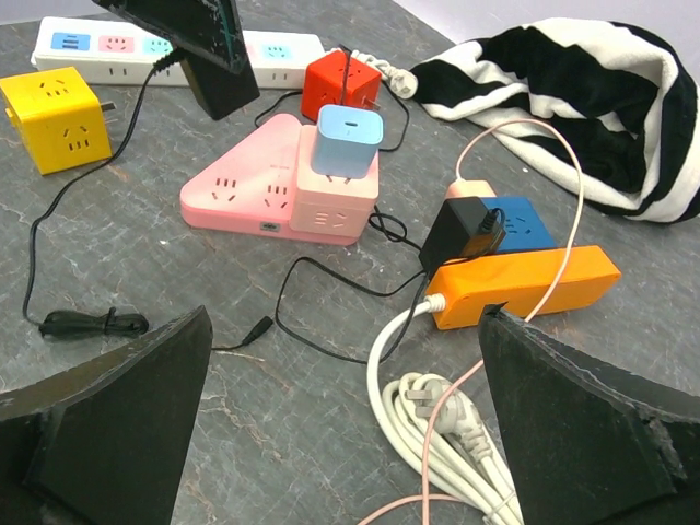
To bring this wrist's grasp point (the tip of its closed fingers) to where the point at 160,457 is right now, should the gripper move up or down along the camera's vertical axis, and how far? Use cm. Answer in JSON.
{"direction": "down", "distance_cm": 2.8}

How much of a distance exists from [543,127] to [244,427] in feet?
1.52

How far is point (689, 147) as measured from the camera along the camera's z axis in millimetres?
456

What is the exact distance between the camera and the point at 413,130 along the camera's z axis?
0.55m

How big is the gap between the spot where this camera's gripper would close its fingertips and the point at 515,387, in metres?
0.06

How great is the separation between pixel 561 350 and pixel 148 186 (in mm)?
389

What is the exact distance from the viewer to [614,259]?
475mm

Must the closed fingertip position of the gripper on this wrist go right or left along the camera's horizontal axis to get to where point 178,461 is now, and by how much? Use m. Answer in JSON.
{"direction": "left", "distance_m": 0.042}

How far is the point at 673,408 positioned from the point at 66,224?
40.7 centimetres

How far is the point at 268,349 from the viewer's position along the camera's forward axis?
1.107ft

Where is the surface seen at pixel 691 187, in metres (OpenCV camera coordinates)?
(0.343, -0.075, 0.471)

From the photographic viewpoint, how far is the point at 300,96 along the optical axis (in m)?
0.55

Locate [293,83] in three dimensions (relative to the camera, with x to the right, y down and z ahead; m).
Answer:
(-0.065, -0.205, 0.543)

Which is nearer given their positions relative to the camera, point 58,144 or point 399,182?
point 58,144

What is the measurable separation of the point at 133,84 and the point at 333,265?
30.3cm

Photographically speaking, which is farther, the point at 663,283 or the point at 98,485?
the point at 663,283

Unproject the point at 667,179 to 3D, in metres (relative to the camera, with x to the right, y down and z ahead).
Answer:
(0.315, -0.082, 0.465)

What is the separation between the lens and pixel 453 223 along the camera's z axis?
352mm

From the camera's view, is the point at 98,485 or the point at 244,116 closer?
the point at 98,485

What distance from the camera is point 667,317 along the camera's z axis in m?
0.44

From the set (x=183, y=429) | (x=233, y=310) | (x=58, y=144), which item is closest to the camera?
(x=183, y=429)

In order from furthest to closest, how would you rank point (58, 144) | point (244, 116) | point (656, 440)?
point (244, 116), point (58, 144), point (656, 440)

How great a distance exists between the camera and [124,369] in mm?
93

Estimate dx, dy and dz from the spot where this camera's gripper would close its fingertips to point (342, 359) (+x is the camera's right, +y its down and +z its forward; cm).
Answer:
(-0.3, 4.9, 17.4)

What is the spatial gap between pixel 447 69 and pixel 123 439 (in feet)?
1.86

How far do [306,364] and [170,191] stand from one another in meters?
0.20

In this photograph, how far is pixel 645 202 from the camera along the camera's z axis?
0.48m
